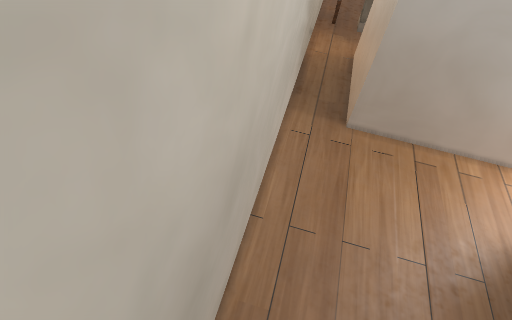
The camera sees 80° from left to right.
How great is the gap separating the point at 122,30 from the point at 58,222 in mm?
117

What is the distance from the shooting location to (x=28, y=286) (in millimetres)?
163

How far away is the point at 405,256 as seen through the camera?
4.354 feet

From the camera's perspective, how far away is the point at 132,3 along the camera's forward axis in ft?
0.609

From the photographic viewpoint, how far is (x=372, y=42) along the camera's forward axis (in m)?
1.722

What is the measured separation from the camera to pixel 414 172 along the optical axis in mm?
1669

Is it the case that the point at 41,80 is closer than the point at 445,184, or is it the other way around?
the point at 41,80

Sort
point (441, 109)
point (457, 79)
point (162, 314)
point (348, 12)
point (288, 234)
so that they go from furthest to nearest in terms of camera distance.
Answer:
point (348, 12)
point (441, 109)
point (457, 79)
point (288, 234)
point (162, 314)

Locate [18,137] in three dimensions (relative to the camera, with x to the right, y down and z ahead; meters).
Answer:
(-0.103, -0.010, 0.134)

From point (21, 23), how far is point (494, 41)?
1726 mm

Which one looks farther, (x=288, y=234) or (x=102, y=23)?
(x=288, y=234)

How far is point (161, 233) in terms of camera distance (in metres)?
0.338

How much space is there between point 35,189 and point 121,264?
0.443ft

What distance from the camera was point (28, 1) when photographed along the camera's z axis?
0.401ft

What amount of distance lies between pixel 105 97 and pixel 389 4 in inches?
66.50

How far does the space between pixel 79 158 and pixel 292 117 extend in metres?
1.758

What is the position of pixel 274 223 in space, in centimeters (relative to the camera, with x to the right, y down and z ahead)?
(8.3, 28.4, 137.5)

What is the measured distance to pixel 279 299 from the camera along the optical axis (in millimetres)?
1158

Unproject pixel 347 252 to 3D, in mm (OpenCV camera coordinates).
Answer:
(391, 395, 1314)

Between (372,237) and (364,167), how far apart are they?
1.385 feet

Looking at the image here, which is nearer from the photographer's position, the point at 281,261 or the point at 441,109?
the point at 281,261

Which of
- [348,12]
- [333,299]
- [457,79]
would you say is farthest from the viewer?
[348,12]

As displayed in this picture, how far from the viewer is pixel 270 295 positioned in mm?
1165
